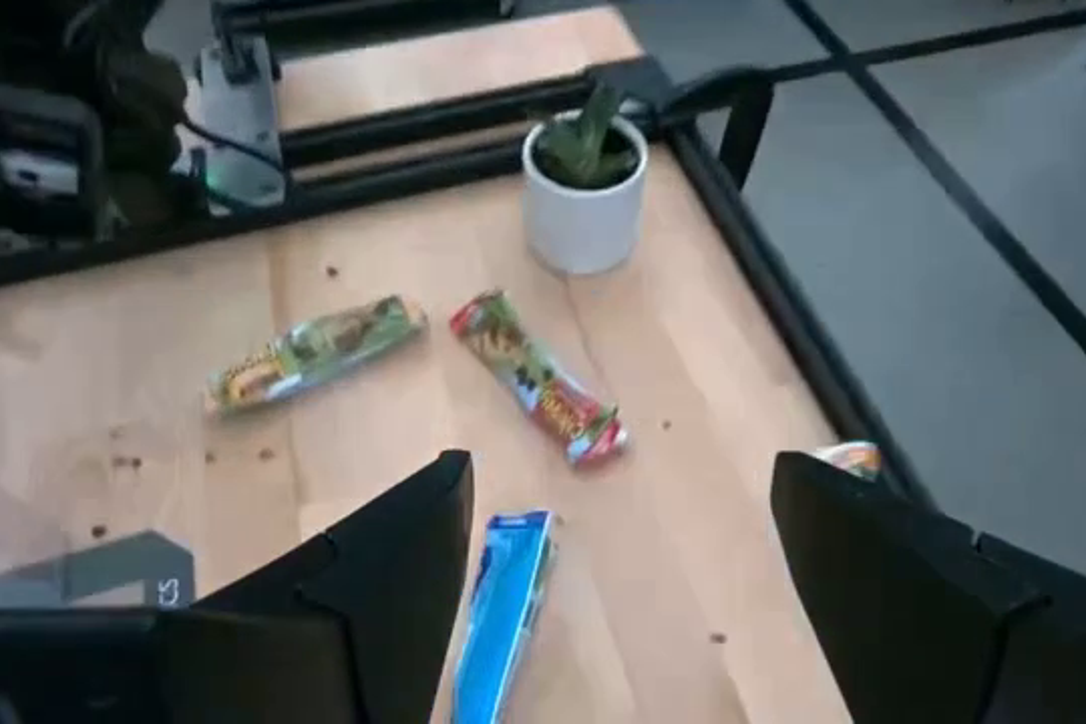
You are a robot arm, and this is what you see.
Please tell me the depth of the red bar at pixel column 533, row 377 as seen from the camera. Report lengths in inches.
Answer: 14.5 inches
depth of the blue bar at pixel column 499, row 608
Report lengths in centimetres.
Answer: 30.3 centimetres
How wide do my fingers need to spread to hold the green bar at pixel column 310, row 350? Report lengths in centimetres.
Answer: 3.8 centimetres
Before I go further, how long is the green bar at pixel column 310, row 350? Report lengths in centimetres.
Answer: 12.8 centimetres
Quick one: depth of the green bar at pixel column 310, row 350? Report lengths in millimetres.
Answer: 377 millimetres
